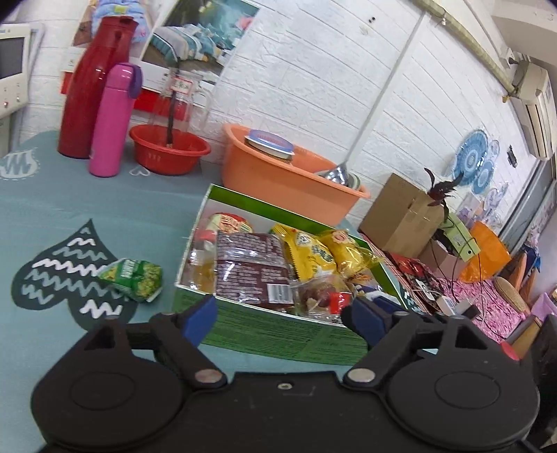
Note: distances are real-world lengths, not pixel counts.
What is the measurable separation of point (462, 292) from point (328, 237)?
94.5 cm

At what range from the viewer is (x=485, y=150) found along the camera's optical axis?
0.957 meters

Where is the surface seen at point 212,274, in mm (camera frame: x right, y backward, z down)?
(-66, -227, 33)

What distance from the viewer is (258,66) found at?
0.519 meters

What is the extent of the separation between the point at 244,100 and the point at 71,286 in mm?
550

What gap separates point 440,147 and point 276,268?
0.948 m

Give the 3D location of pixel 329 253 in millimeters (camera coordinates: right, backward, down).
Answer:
(59, -346, 20)

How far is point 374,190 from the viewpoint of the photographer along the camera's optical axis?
2.880 ft

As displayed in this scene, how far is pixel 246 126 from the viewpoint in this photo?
0.609 meters

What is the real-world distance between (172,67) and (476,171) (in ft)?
4.420

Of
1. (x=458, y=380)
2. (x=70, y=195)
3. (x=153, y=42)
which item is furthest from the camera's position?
(x=153, y=42)

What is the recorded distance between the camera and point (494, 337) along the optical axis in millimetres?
742

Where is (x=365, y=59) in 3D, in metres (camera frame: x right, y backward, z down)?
(0.226, -0.575, -0.503)

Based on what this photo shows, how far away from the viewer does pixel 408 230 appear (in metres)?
0.831

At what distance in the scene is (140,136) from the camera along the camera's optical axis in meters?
0.445

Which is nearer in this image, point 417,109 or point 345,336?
point 345,336

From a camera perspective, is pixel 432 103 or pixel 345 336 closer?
pixel 345 336

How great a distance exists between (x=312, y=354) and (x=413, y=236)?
2.493ft

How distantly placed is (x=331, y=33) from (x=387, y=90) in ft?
0.818

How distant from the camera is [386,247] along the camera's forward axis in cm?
84.9

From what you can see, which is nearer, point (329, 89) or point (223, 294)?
point (223, 294)

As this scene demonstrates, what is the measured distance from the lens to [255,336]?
8.65 inches

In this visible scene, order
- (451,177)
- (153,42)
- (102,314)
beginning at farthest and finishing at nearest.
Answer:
(451,177)
(153,42)
(102,314)
